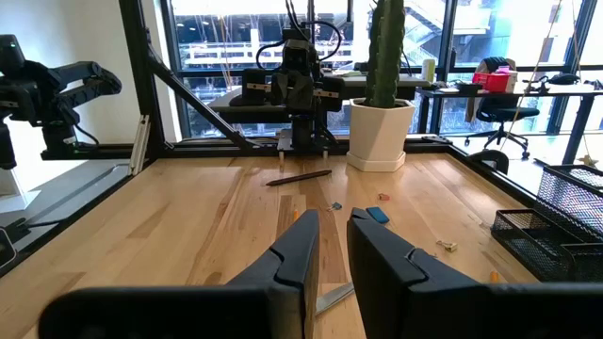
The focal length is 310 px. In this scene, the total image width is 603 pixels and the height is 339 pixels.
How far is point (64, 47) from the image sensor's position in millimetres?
2619

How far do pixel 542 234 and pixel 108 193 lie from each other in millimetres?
714

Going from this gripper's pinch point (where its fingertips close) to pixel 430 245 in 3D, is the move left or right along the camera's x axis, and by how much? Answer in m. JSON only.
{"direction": "right", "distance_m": 0.156}

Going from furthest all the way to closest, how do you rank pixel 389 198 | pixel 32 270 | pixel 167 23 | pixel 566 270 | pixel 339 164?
pixel 167 23 > pixel 339 164 > pixel 389 198 > pixel 32 270 > pixel 566 270

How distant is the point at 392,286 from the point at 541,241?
16.56 inches

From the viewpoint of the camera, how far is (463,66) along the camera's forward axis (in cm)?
339.6

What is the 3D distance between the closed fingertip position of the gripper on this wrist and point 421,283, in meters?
0.05

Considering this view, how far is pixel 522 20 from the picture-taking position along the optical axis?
322.7 centimetres

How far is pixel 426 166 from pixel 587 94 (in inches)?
113.92

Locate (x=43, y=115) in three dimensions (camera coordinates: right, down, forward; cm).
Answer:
(-61.6, -13.1, 70.6)

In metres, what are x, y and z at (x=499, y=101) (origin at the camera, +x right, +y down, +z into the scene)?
(2.029, -0.745, 3.226)

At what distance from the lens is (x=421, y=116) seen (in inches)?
121.39

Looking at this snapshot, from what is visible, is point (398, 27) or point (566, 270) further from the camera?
point (398, 27)

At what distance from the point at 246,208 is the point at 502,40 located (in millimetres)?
3863

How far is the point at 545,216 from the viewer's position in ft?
1.43

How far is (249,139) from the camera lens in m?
0.77

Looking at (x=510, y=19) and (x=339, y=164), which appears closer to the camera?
(x=339, y=164)

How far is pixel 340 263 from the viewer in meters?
0.38

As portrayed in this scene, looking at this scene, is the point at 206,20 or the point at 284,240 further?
the point at 206,20

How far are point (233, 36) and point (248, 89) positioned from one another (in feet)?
9.84

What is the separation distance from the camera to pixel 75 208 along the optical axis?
0.50 meters

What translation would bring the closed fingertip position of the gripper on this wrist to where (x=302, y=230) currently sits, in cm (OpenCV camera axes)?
(-1.2, -0.2, -2.3)

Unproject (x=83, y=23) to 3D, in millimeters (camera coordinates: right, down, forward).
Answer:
(-1978, -1304, 2664)

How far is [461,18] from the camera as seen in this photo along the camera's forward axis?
3.23 meters

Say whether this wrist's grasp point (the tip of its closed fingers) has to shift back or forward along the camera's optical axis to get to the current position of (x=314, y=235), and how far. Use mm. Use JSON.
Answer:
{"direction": "back", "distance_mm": 27}

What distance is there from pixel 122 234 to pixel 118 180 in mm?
231

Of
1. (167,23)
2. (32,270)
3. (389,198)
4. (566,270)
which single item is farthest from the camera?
(167,23)
